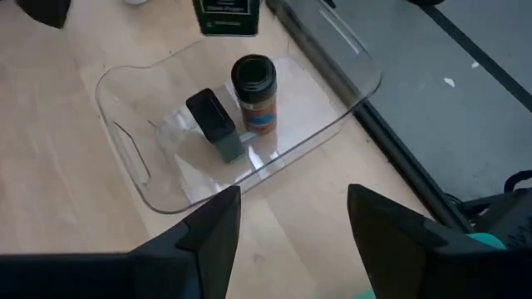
The round black-capped jar seen at (253, 91) sideways from the fingers: how far?
[A] 2.5 cm to the left
[B] 2.5 cm to the right
Answer:
[A] 2.5 cm to the left
Distance the end effector must still advance to draw level with the round black-capped jar seen at (253, 91)?
[A] 7.8 cm
[B] 1.8 cm
[C] 3.7 cm
[D] 16.4 cm
Answer:
[D] 16.4 cm
In the eye-in-hand camera, how far vertically is the round black-capped jar seen at (253, 91) from the gripper's approach line? Report lengths in cm.
Answer:
1.8 cm up.
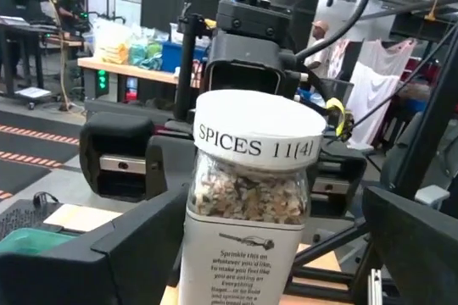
The jar seen at (248, 203) sideways from the fingers: how far? Report lengths in cm.
Answer:
1.0 cm to the left.
